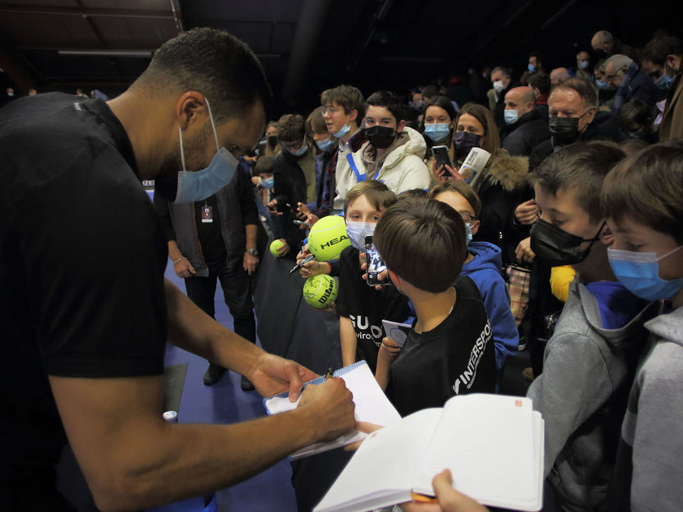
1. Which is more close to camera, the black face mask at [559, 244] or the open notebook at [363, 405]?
The open notebook is closest.
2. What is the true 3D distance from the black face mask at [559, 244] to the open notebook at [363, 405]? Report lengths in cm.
My estimate is 47.9 cm.
